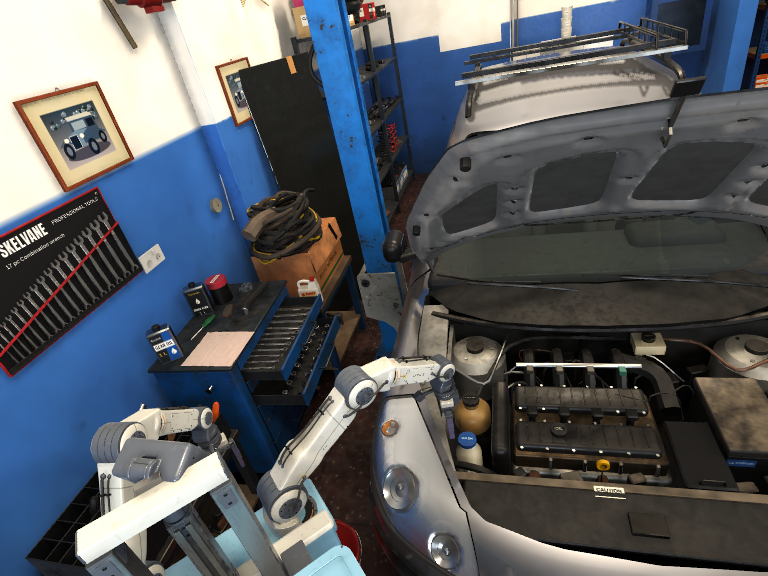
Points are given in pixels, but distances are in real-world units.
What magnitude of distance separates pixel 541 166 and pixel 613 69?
2.13 meters

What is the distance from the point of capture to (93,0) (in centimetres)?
193.1

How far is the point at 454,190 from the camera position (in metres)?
1.30

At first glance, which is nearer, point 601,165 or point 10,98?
point 601,165

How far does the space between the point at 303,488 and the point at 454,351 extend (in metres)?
0.93

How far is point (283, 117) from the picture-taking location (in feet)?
9.95

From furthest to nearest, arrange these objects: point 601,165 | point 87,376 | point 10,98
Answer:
point 87,376
point 10,98
point 601,165

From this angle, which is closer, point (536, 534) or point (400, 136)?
point (536, 534)

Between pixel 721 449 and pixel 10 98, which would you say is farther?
pixel 10 98

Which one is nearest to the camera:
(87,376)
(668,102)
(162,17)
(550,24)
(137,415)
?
(668,102)

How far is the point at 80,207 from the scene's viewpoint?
6.019 feet

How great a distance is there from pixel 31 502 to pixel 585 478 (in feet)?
6.33

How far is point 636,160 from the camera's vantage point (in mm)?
1154

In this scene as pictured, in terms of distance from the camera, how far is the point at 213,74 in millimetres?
2541

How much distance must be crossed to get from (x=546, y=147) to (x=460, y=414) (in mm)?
1016

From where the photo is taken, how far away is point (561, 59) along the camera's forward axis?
2724mm

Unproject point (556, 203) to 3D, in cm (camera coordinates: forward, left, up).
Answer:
(151.5, -57.5, 28.2)

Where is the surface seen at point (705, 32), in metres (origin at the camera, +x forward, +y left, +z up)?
(4.563, -3.230, 2.567)

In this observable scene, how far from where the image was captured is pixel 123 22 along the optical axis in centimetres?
207.9

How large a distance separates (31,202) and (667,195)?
218.8 centimetres

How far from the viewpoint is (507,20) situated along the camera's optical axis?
5044 mm

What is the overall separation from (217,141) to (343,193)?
1.11m

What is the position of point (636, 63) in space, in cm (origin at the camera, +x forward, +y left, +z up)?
(284.7, -158.3, 140.7)
